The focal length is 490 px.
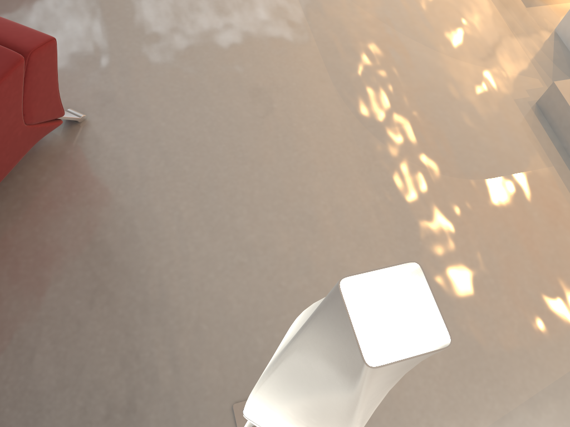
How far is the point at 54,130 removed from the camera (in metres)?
2.73

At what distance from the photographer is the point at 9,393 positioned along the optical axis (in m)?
2.10

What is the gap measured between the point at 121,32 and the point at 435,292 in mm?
2451

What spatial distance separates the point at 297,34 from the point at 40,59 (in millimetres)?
1708

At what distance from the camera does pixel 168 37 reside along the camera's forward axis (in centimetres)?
314

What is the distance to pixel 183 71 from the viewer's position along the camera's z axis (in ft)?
9.93

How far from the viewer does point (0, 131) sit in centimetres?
213

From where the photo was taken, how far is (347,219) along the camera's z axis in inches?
105

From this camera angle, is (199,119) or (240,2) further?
(240,2)

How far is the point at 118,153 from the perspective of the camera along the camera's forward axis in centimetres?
271

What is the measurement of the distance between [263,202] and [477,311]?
1.24 metres

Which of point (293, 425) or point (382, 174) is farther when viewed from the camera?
point (382, 174)

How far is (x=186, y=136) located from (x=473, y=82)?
1.90 metres

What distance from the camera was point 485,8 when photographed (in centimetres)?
361

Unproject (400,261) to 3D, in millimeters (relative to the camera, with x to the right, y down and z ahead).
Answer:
(605, 249, 2586)

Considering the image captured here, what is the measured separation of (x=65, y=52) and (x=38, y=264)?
138cm

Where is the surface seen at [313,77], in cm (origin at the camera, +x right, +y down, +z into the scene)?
(18, -86, 312)

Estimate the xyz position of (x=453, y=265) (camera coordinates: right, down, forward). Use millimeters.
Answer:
(890, 275, 2609)

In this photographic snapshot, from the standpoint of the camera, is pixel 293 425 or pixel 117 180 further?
pixel 117 180

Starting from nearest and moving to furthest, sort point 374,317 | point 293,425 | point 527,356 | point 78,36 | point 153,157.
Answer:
point 374,317 → point 293,425 → point 527,356 → point 153,157 → point 78,36

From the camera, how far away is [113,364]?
2.20 metres

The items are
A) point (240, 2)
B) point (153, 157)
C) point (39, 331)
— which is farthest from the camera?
point (240, 2)

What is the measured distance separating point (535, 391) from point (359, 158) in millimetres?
1483
